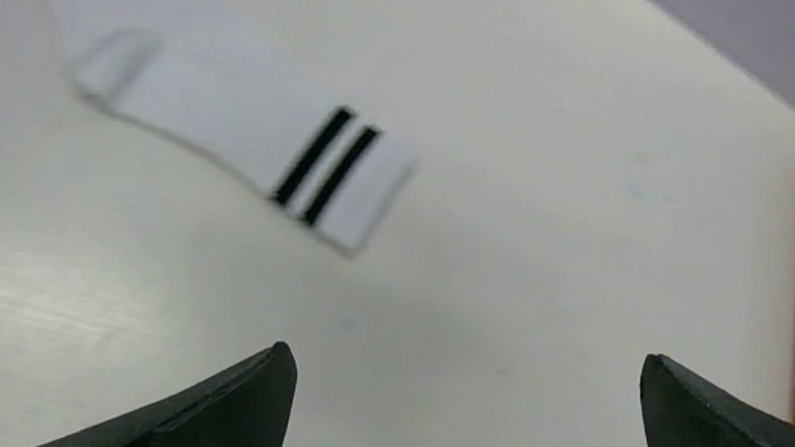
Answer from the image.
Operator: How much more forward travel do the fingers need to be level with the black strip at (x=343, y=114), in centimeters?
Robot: 22.7 cm.
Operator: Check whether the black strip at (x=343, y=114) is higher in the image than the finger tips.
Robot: Yes.
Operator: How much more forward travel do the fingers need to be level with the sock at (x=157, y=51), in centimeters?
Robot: 21.2 cm.
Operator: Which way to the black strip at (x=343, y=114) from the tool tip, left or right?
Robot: Left.
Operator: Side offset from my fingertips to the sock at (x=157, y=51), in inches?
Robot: Left: 6.6 in.
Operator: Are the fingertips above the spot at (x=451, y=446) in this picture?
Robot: Yes.
